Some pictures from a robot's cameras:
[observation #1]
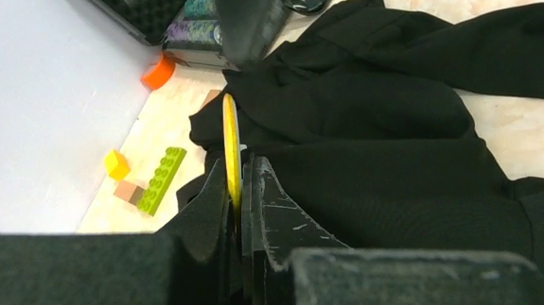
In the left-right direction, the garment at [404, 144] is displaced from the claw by 11.3cm to the right.
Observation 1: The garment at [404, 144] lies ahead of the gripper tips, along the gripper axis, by 8.9cm.
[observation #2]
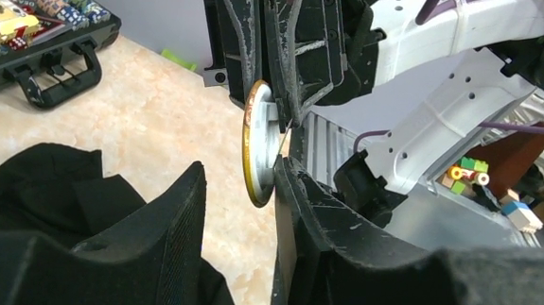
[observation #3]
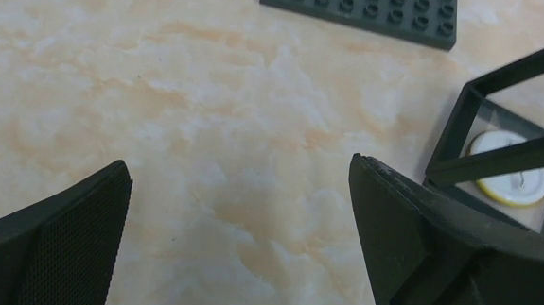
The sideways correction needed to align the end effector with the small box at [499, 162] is 10.7cm to the right.
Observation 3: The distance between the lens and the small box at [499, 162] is 17.0cm.
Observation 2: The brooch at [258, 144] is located 2.0cm from the end effector's fingertips.
